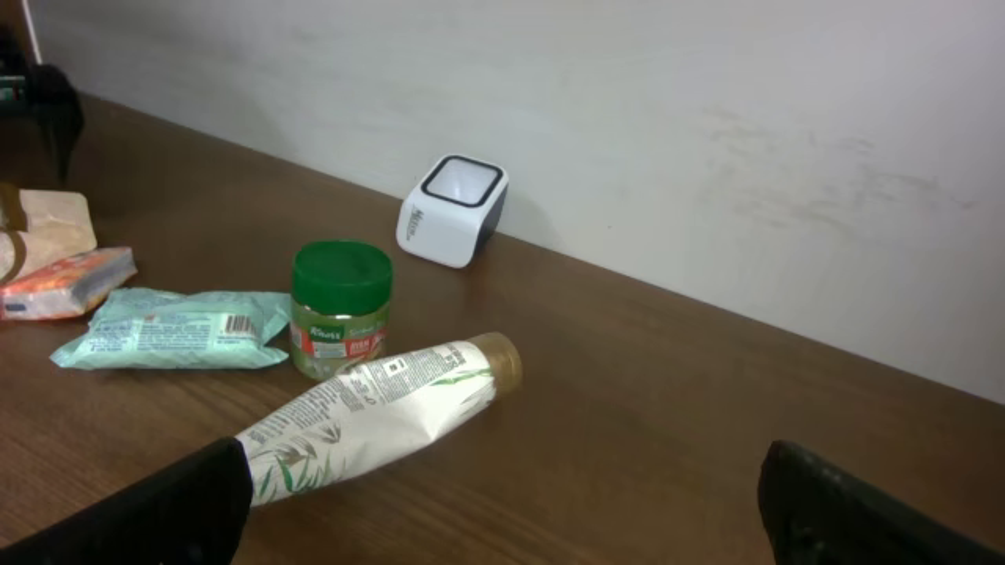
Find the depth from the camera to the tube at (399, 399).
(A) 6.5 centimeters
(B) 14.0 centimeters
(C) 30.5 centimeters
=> C
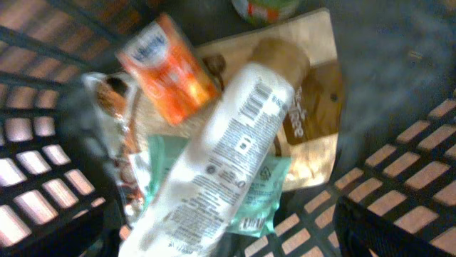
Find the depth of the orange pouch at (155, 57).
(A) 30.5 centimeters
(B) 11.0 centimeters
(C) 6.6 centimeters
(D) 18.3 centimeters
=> D
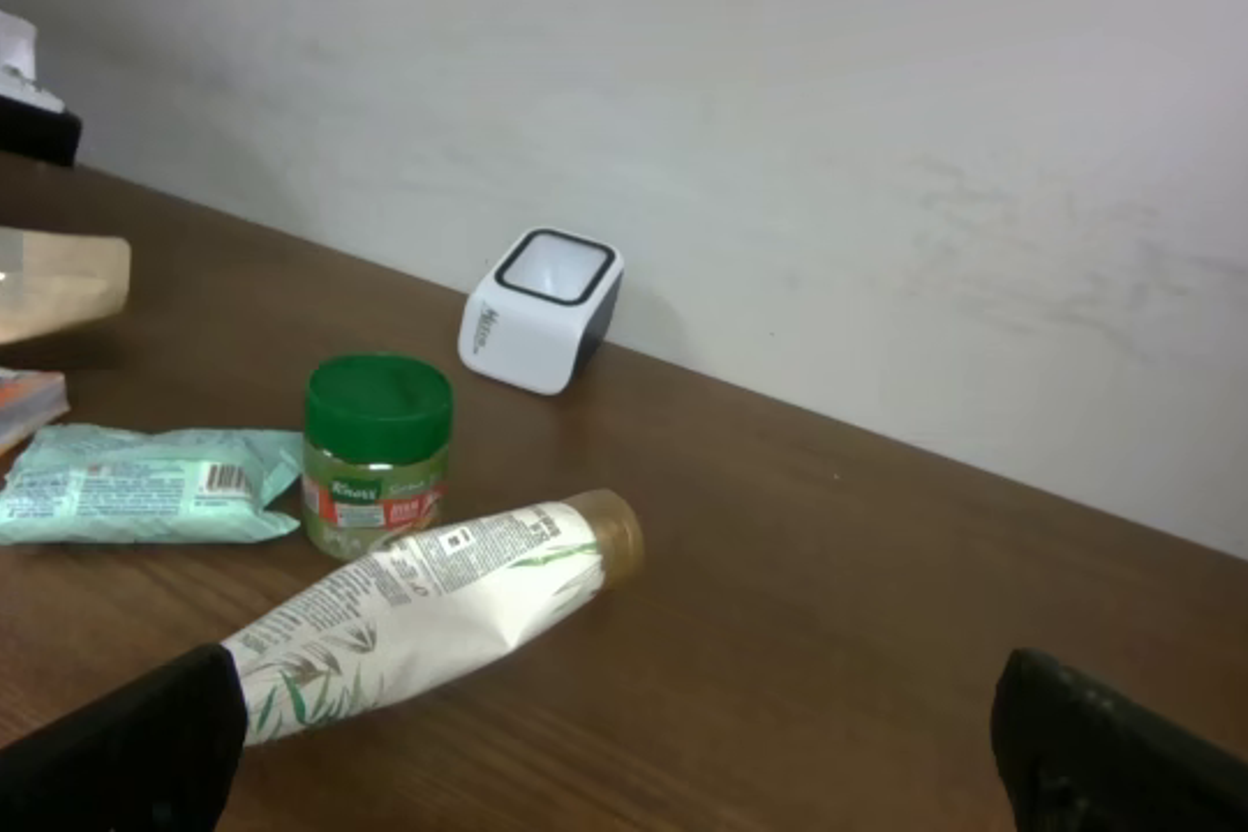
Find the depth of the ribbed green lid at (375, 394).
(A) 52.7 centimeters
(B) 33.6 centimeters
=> B
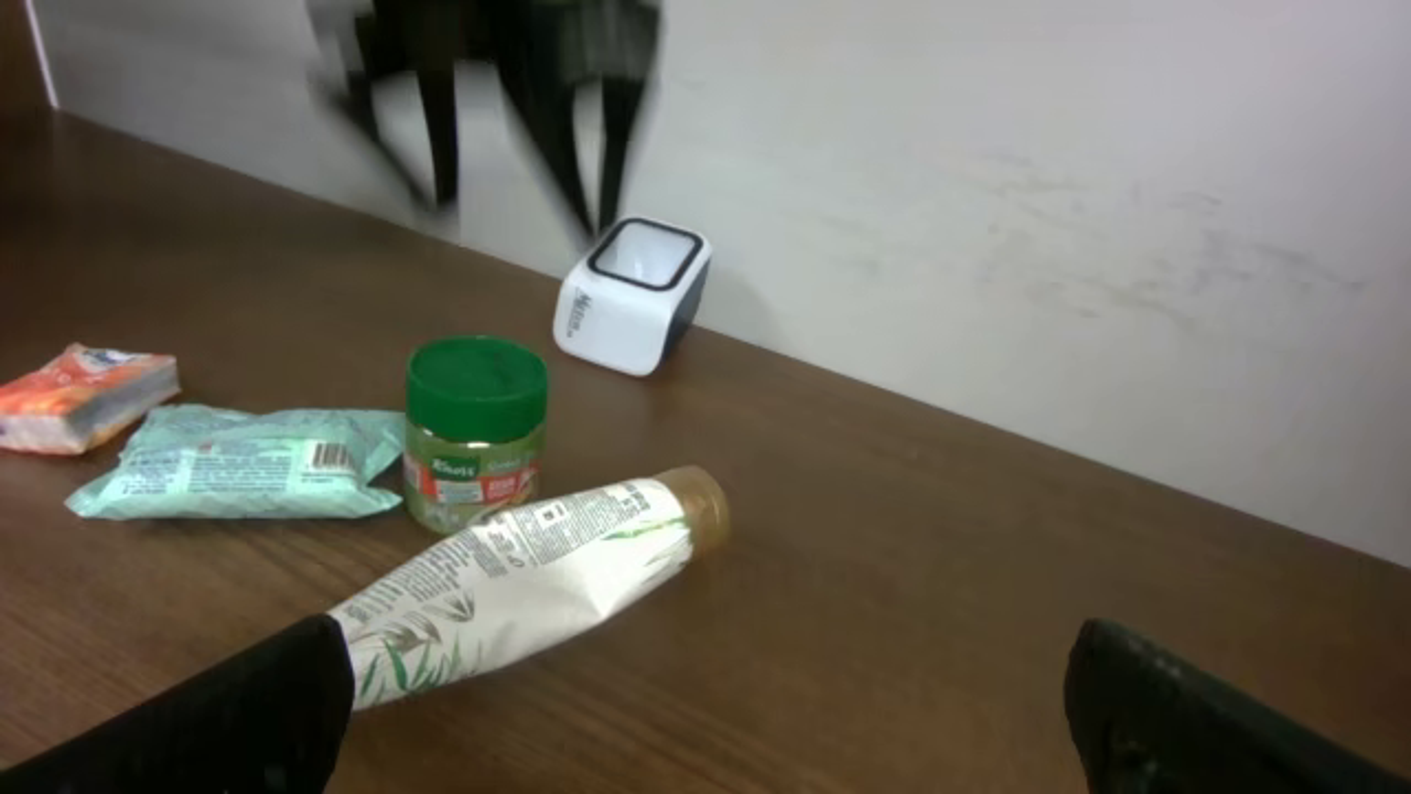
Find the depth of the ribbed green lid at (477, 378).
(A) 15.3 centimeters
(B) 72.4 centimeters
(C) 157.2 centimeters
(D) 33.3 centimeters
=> D
